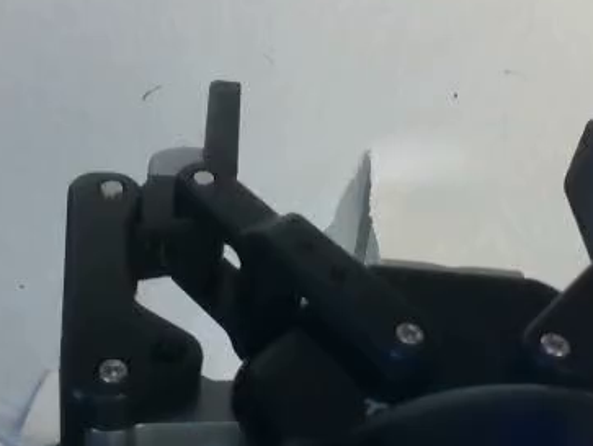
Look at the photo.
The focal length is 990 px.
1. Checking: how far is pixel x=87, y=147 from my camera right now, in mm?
683 millimeters.
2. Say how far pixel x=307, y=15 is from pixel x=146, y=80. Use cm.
11.5 centimeters.
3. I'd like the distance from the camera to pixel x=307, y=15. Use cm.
61.0 centimeters.
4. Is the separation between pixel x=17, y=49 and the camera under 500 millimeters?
No.
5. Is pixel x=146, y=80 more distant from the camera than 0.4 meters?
Yes.
